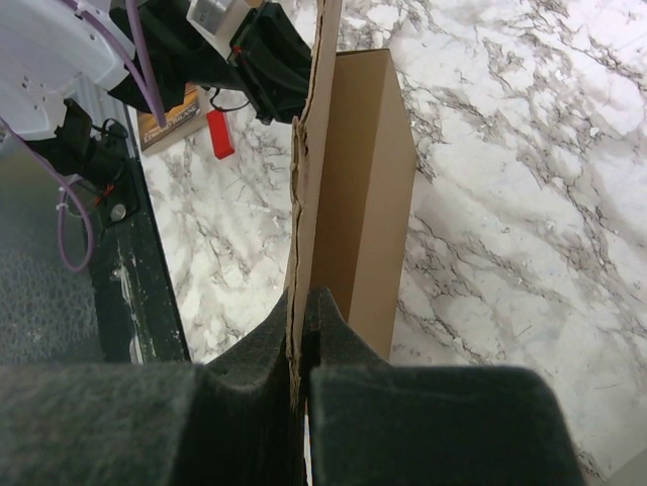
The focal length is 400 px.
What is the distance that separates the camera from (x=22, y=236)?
69.8 cm

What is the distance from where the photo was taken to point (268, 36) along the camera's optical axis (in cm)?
37.5

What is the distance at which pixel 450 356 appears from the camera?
1.375ft

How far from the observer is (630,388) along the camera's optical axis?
0.36 m

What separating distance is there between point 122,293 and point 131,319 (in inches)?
1.83

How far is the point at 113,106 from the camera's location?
28.86 inches

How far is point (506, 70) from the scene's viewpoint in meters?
0.50

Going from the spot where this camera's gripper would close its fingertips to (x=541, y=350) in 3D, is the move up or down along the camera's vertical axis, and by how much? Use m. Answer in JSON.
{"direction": "down", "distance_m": 0.087}

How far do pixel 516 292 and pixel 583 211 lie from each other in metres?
0.11

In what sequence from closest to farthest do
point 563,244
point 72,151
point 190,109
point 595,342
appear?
point 595,342 → point 563,244 → point 72,151 → point 190,109

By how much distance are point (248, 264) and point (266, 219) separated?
0.220ft

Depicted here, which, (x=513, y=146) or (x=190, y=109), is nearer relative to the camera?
(x=513, y=146)

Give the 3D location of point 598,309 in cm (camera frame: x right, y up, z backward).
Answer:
(27.1, -6.4, -38.9)

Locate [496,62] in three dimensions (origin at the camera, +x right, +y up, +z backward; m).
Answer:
(0.222, 0.236, -0.511)

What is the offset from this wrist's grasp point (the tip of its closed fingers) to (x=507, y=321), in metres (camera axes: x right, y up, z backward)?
(0.197, -0.061, -0.263)

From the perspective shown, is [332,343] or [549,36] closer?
[332,343]

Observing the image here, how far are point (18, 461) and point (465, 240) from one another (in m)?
0.46

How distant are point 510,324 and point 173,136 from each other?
55.9cm

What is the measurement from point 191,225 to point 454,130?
15.24 inches

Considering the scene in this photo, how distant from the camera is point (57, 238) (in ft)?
2.19

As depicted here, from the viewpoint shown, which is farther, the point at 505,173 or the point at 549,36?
the point at 549,36

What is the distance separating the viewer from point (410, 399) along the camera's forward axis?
32 mm

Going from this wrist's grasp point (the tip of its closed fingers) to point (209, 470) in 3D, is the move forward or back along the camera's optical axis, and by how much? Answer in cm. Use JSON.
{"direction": "back", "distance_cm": 11.5}

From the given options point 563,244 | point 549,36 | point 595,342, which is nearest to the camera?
point 595,342

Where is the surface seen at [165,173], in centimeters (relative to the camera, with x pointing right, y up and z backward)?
(-25.7, 11.4, -63.6)

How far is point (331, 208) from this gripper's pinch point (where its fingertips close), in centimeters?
7.3

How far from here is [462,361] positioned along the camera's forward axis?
41.4 centimetres
